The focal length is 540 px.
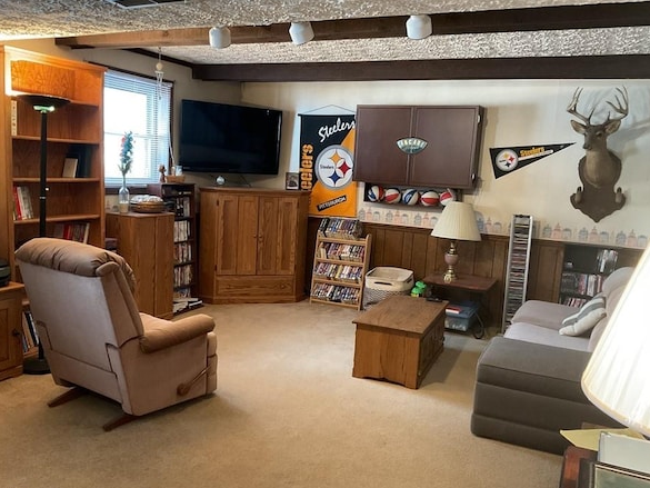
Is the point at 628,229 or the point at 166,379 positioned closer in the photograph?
the point at 166,379

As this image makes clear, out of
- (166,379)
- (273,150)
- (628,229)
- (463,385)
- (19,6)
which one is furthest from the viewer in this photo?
(273,150)

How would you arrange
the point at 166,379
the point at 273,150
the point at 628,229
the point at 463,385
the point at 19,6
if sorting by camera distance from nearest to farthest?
1. the point at 19,6
2. the point at 166,379
3. the point at 463,385
4. the point at 628,229
5. the point at 273,150

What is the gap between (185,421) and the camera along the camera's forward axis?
3148 mm

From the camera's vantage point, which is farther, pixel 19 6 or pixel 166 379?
pixel 166 379

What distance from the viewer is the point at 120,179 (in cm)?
512

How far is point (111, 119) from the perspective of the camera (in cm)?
502

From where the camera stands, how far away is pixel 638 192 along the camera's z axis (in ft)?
16.2

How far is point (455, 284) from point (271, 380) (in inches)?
85.3

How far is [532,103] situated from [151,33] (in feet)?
11.5

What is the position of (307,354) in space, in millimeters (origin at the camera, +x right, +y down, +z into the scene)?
(-145, 894, 4396)

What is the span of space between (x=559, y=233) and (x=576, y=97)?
1.27 metres

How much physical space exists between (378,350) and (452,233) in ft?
5.71

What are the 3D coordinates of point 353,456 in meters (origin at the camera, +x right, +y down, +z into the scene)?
(0.15, 1.13, 2.89)

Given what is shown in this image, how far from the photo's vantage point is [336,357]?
4.36 metres

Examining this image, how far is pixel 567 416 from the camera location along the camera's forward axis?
296cm

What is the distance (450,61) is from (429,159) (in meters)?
0.99

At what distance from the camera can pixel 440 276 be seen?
5.46 m

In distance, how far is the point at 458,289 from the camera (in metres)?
5.63

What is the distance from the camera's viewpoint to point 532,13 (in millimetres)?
3190

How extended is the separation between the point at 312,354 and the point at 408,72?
2693 mm

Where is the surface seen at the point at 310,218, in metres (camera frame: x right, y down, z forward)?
(-0.17, -0.30, 6.36)

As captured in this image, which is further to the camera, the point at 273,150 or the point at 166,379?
the point at 273,150
